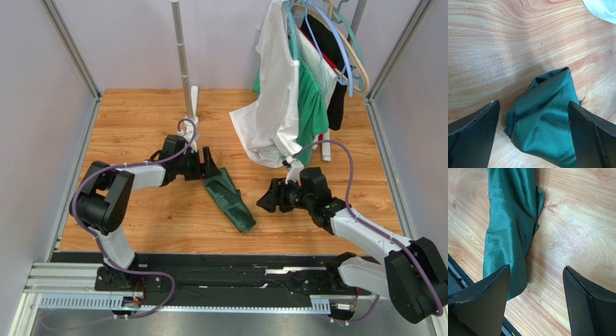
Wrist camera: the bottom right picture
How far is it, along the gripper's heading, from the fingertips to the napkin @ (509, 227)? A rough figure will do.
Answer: 3 in
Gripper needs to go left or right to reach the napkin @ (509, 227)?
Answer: Left
